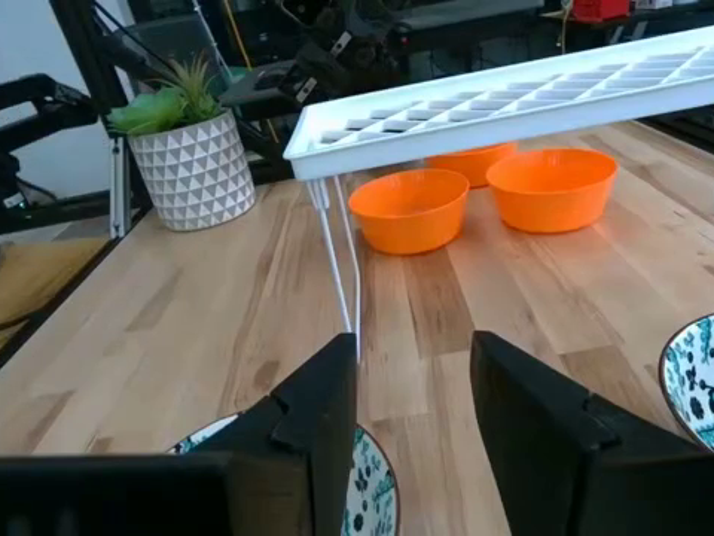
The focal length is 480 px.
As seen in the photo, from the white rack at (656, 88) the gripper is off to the left.
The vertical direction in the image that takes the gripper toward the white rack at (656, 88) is up.
